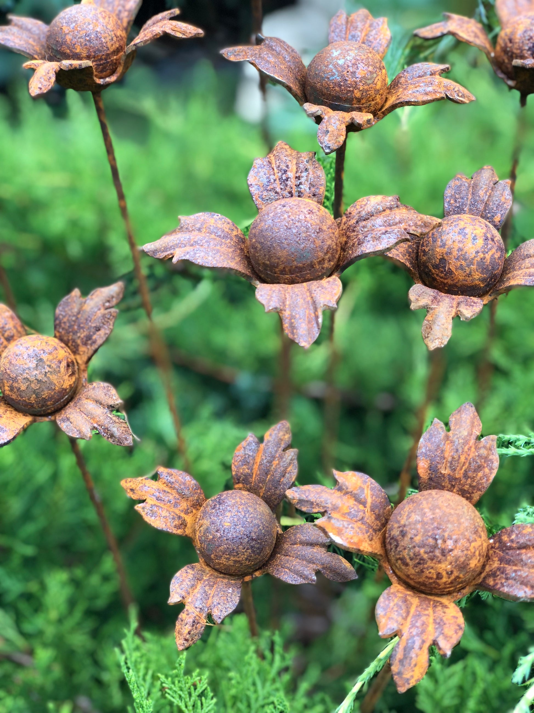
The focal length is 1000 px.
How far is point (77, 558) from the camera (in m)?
0.756
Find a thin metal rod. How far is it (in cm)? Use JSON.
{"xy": [144, 289], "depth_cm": 55.5}
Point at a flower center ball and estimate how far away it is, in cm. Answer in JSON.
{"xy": [436, 542], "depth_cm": 39.9}
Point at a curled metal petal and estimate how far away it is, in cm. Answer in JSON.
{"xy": [458, 456], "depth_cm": 42.9}
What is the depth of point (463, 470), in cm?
42.9
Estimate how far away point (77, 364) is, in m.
0.474
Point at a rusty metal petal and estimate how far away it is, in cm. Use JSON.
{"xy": [205, 244], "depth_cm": 43.4}
